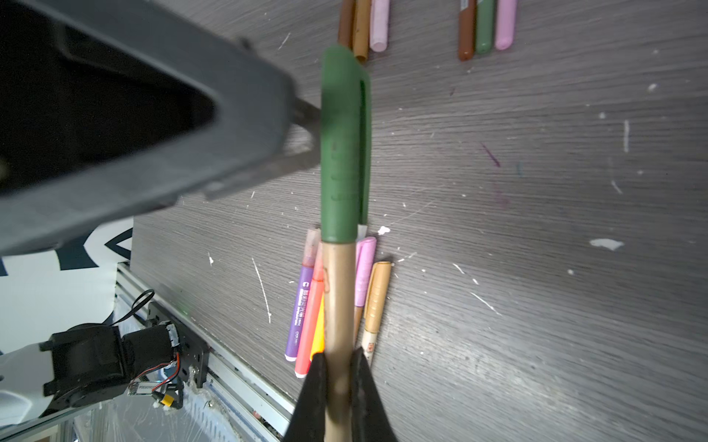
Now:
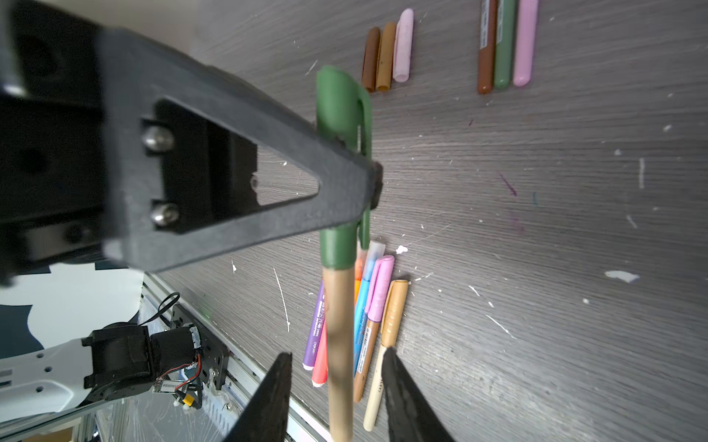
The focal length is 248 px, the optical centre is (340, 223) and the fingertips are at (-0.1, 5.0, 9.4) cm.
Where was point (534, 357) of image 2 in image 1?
[519, 333]
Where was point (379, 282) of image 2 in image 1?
[361, 265]
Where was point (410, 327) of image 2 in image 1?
[394, 310]
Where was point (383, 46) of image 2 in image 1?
[359, 13]
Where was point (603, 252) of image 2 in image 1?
[588, 220]
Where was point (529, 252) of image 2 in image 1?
[513, 225]
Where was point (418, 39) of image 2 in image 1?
[396, 4]
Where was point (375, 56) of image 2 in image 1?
[351, 24]
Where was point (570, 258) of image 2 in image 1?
[555, 228]
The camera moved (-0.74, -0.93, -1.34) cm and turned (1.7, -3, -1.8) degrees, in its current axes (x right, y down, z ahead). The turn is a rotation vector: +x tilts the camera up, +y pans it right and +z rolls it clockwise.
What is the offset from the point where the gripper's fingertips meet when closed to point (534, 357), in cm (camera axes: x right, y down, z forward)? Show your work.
In image 1: (519, 333)
Lens distortion: small
Corrected for the turn = (519, 333) rotated by (-1.7, 3, 1.8) degrees = (538, 353)
Shift in x = 538 - 534 = 4 px, too small to triangulate
Estimated depth ~ 16.7 cm
Right of the camera ~ 13.2 cm
Down from the camera ~ 8.5 cm
From the fingertips = (right, down, depth) - fingertips = (13.2, 8.5, 16.7) - (-0.1, 5.0, 9.4) = (13.3, 3.5, 7.3) cm
Would closing now pinch that exact spot? no
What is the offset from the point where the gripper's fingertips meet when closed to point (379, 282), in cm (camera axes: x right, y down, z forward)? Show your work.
In image 1: (361, 265)
Lens distortion: small
Corrected for the turn = (361, 265) rotated by (-1.7, 3, 1.8) degrees = (373, 274)
Shift in y = 274 - 282 = -8 px, too small to triangulate
Estimated depth ~ 22.5 cm
Right of the camera ~ 3.6 cm
Down from the camera ~ 5.0 cm
From the fingertips = (right, down, depth) - fingertips = (3.6, 5.0, 22.5) - (-0.1, 5.0, 9.4) = (3.7, 0.0, 13.1) cm
Would closing now pinch that exact spot? no
